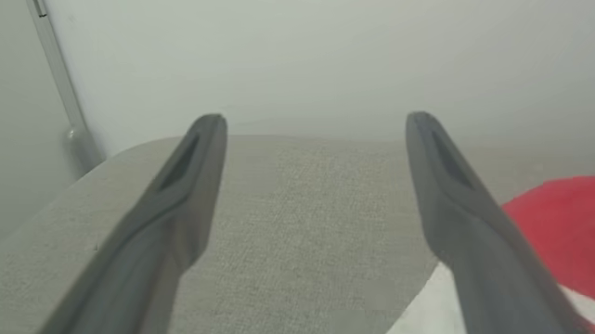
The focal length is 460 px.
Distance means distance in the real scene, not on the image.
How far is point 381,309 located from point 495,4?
402 millimetres

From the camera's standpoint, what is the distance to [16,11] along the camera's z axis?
2.118 ft

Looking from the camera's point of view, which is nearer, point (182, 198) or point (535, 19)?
point (182, 198)

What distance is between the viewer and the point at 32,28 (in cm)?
67.5

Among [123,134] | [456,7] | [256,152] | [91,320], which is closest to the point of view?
[91,320]

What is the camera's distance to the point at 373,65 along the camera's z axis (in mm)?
589

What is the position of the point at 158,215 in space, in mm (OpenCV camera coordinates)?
(-24, 8, 83)

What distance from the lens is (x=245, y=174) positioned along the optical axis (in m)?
0.41

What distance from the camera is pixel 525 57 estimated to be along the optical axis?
52.5 centimetres

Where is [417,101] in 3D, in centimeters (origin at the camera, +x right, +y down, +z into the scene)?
(16.1, -8.8, 60.0)

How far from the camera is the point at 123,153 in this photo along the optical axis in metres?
0.50

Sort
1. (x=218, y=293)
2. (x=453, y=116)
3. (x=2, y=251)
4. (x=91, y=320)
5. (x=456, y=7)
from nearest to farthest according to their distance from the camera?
(x=91, y=320) < (x=218, y=293) < (x=2, y=251) < (x=456, y=7) < (x=453, y=116)

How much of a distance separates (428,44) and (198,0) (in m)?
0.32

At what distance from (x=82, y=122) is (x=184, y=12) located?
1.012 ft

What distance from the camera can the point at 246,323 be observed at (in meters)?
0.28

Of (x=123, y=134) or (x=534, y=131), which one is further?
(x=123, y=134)

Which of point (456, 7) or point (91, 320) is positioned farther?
point (456, 7)

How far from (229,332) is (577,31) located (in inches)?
19.35

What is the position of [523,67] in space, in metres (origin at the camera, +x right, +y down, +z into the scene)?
(0.279, -0.122, 0.532)

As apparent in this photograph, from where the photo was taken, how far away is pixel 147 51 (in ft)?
2.25

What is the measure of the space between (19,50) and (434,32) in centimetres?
58.8

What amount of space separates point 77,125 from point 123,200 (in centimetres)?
46.1

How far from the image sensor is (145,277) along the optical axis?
0.244 feet
